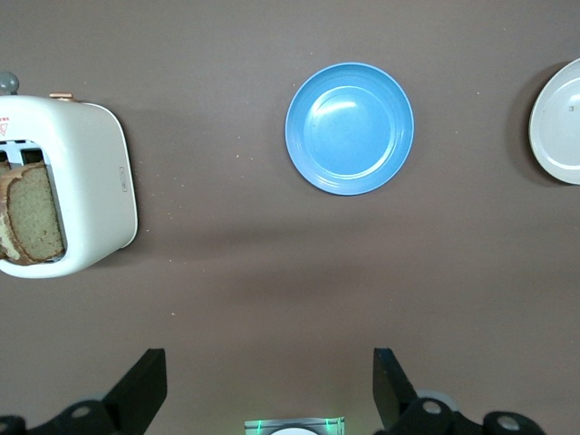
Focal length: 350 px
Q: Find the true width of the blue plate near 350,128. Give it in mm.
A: 201 mm
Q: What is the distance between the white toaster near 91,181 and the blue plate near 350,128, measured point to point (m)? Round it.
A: 0.38 m
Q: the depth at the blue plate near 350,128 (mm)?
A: 557 mm
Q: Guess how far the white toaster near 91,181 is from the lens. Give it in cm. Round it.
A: 45 cm
